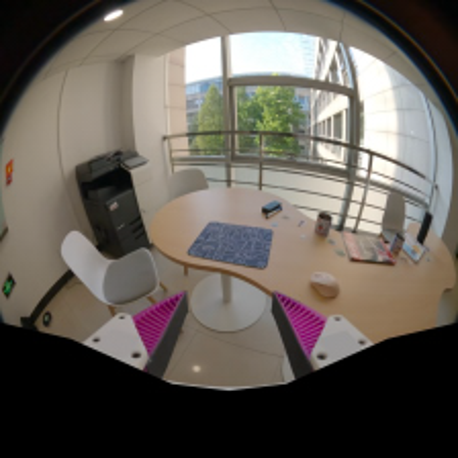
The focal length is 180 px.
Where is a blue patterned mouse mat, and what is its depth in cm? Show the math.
Pixel: (230, 244)
Opposite edges: (197, 237), (269, 249)
Size in pixels = √((269 − 197)² + (249 − 237)²) = 73 px
Real size ≈ 30.4 cm
Distance from the camera = focal length × real size / size in pixels = 180 × 30.4 / 73 = 75.0 cm
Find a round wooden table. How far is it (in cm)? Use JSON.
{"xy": [178, 230], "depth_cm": 81.7}
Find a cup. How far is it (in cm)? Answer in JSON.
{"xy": [322, 223], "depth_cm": 71.1}
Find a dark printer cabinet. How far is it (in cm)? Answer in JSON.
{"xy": [109, 201], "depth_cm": 126.1}
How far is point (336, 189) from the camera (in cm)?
182.8
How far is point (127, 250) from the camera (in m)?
1.555
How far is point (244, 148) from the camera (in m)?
2.064
